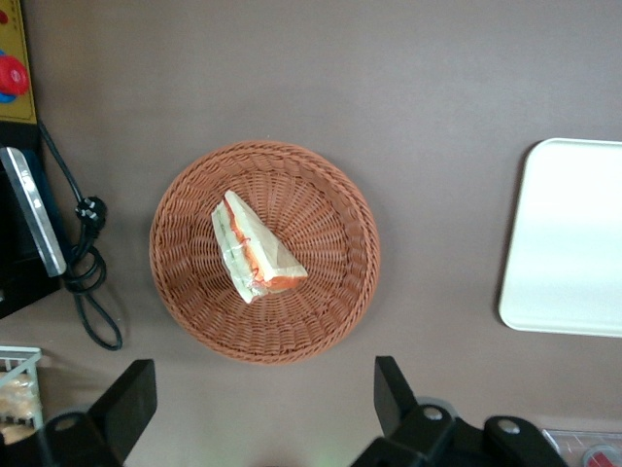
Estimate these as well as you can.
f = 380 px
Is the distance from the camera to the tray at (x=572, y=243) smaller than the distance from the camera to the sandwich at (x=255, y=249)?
no
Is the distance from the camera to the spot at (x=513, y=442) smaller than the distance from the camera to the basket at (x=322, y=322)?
yes
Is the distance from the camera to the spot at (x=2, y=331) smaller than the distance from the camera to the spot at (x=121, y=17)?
no
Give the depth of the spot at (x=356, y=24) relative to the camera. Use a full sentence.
Seen from the camera, the spot at (x=356, y=24) lies at a depth of 46.1 centimeters.
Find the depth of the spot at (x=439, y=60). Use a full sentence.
The depth of the spot at (x=439, y=60) is 46.7 centimeters.
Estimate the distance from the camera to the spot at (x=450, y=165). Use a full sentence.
The camera is separated from the spot at (x=450, y=165) by 49.5 centimeters.
